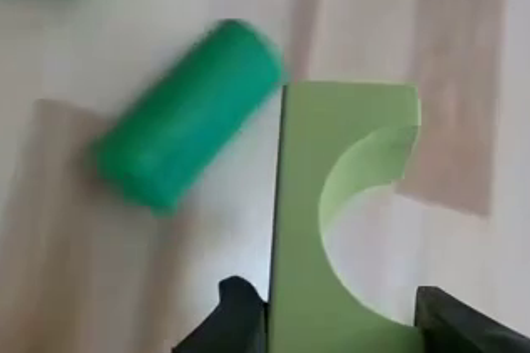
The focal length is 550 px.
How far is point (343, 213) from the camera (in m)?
0.201
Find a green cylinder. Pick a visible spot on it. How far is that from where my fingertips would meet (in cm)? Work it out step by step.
Where the fingertips would meet: pixel (344, 309), depth ≈ 10.9 cm
Green cylinder: pixel (186, 117), depth ≈ 15.7 cm
Forward = object depth - fingertip depth = 15.7 - 10.9 = 4.8 cm
Right of the fingertips ≈ -4.1 cm
Down from the fingertips ≈ -4.7 cm
Straight-line distance = √(forward² + right² + down²) = √(4.8² + (-4.1)² + (-4.7)²) = 7.9 cm
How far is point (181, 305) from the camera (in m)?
0.174
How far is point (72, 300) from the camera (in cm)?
16.2
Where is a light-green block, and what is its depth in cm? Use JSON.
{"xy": [348, 126], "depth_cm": 11.2}
